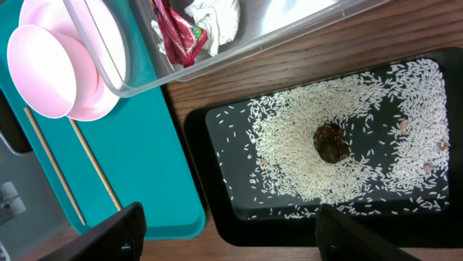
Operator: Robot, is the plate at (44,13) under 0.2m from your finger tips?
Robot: No.
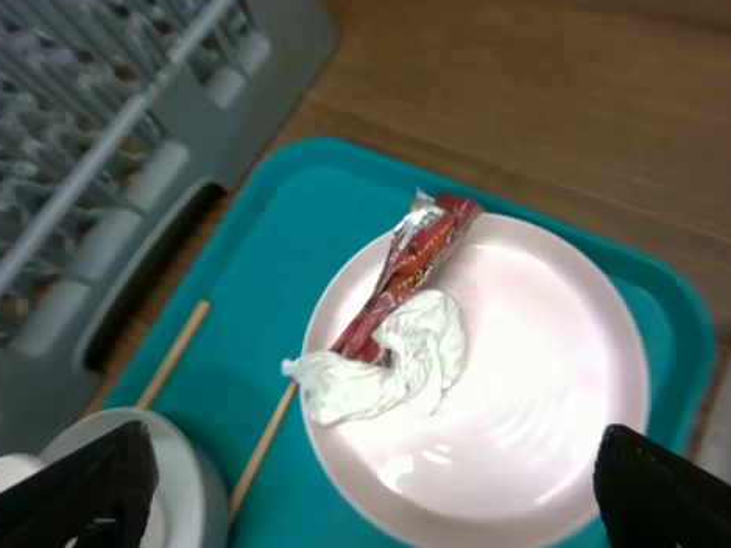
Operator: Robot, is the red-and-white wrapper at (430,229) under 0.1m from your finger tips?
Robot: No.
